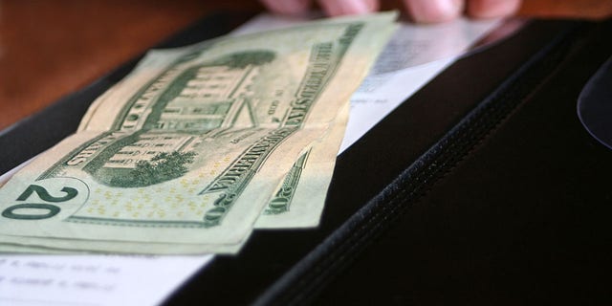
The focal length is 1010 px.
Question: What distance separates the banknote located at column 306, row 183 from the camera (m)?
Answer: ~0.244 metres.

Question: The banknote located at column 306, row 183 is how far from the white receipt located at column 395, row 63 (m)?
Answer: ~0.088 metres.

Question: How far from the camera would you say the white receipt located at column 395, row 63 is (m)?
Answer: ~0.320 metres.

